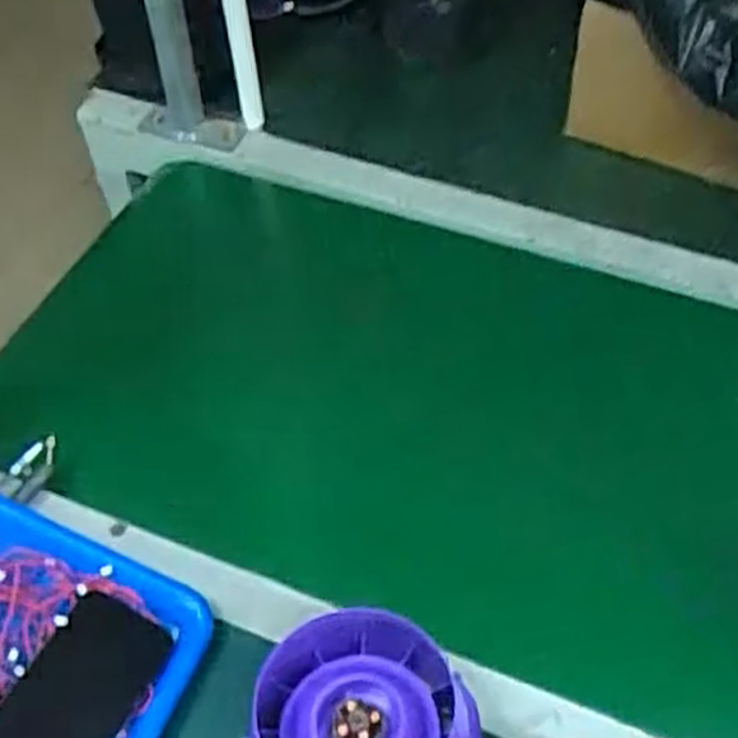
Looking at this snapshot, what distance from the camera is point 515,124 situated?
39.61 inches

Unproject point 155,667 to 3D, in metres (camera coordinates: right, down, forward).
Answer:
(-0.142, 0.199, 0.613)

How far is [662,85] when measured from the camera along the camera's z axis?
0.88 metres

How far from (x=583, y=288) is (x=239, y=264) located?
0.34 metres

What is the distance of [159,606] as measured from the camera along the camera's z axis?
24.74 inches

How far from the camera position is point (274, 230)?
3.164 feet

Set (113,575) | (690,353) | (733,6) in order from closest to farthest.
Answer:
1. (113,575)
2. (733,6)
3. (690,353)

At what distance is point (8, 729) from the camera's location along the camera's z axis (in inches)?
22.25

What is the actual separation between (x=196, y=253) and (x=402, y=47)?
302mm

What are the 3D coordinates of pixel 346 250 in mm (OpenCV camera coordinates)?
(-21, -111, 916)

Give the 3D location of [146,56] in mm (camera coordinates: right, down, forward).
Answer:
(-227, -316, 1005)

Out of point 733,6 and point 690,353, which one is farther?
point 690,353

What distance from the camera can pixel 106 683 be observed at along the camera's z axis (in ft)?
1.96

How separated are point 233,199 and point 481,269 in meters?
0.28

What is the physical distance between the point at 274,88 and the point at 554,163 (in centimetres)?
29.9

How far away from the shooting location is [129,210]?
105.1 cm

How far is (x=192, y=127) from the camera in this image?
99.4 centimetres

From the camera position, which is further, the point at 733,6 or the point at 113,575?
the point at 733,6

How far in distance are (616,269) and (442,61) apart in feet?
1.07

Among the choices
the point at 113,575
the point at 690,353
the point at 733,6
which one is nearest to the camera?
the point at 113,575

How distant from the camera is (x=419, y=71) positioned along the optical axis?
102.1 cm

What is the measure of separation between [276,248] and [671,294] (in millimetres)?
380
